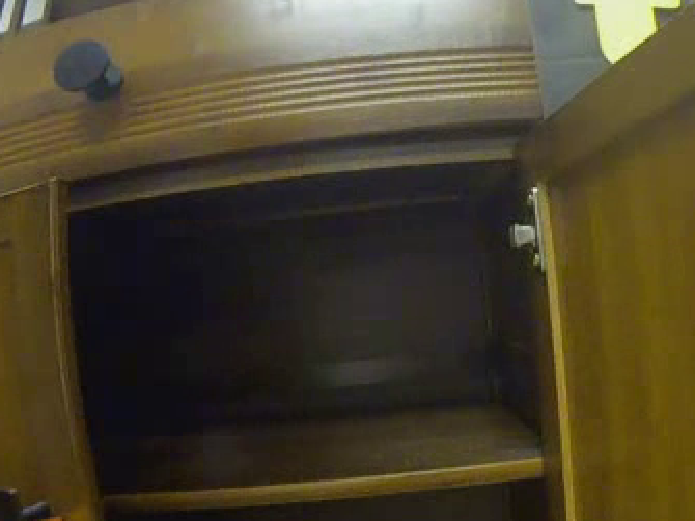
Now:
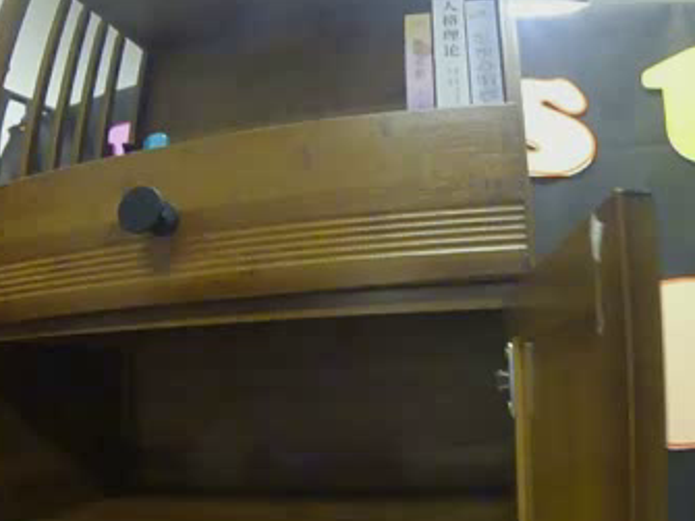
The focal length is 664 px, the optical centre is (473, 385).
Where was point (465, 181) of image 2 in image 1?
[466, 24]
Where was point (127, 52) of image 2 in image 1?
out of view
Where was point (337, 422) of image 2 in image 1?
[279, 344]
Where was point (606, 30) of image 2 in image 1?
out of view
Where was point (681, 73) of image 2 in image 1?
out of view
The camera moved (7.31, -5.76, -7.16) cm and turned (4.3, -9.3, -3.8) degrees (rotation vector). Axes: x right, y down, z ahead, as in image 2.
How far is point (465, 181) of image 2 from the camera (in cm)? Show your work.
In image 1: (466, 24)
Lens distortion: too large to triangulate
Estimated depth ≈ 42.8 cm
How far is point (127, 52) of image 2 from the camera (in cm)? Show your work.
In image 1: out of view, so can't triangulate
Estimated depth ≈ 75.9 cm
